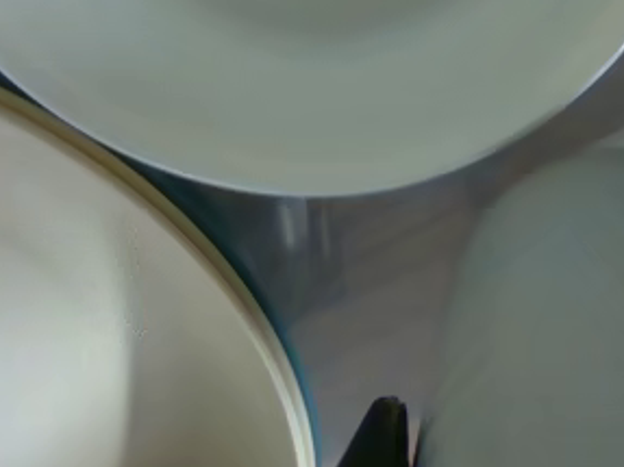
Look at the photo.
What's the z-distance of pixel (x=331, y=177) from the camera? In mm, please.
About 112 mm.
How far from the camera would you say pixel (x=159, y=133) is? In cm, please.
11.5 cm or so.
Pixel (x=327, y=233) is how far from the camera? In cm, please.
Maybe 19.9 cm.
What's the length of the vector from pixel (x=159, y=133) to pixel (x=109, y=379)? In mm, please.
Roughly 95 mm in a straight line.
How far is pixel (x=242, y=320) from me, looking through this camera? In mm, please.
I'd estimate 140 mm.
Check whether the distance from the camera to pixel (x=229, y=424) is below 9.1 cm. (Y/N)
N
